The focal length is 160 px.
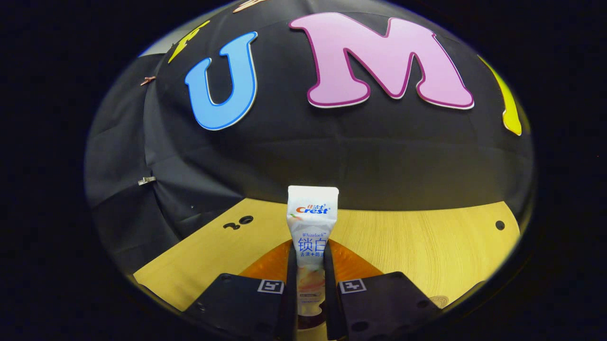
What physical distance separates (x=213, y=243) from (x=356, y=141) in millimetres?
512

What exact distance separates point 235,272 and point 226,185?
0.422 meters

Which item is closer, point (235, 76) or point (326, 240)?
point (326, 240)

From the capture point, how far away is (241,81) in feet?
0.918

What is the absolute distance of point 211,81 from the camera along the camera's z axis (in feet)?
0.961

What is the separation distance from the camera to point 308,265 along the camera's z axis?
0.111 metres

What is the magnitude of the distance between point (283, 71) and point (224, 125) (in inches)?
9.12

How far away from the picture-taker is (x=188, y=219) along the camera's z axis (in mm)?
607

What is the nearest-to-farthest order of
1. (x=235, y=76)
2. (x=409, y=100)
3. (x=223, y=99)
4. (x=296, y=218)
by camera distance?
(x=296, y=218) < (x=409, y=100) < (x=235, y=76) < (x=223, y=99)

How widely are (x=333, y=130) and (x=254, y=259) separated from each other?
389mm

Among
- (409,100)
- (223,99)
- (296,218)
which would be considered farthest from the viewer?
(223,99)

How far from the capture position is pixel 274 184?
488mm

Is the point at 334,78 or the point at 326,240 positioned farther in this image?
the point at 334,78

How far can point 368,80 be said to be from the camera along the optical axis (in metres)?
0.208

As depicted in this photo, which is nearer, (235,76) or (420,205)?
(235,76)

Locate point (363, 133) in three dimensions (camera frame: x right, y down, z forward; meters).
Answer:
(0.117, -0.093, 0.280)

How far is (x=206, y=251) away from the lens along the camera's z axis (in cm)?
32.5

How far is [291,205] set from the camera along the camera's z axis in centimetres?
10.8

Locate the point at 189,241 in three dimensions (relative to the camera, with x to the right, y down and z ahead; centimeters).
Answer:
(-39.4, 26.1, 36.3)

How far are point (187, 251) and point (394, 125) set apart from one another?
26.43 inches

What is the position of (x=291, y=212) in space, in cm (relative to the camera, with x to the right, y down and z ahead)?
(-0.9, 3.1, 10.6)

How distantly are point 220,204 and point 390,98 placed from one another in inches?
29.79

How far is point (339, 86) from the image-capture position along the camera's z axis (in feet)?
0.763
